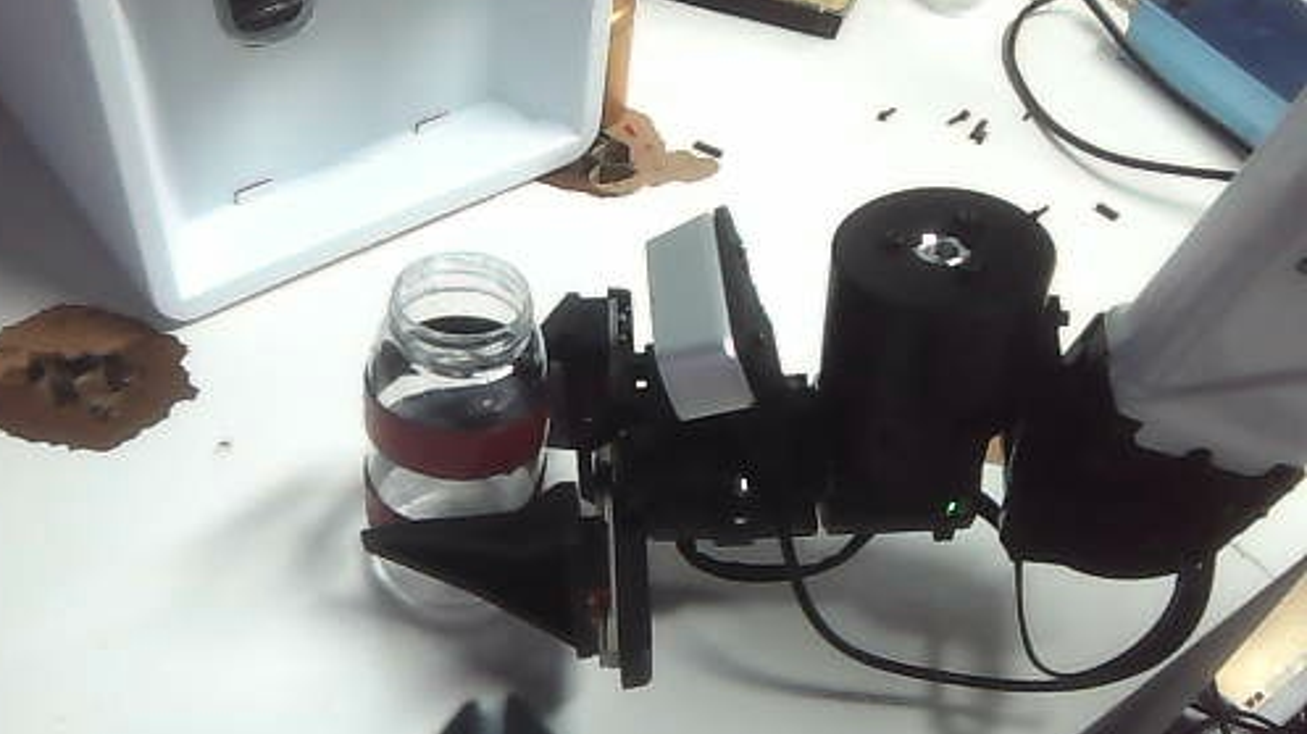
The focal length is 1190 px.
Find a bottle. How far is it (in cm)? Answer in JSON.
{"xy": [456, 427], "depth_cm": 36.6}
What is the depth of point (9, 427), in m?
0.514
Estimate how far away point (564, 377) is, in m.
0.389
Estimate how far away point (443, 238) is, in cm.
59.2
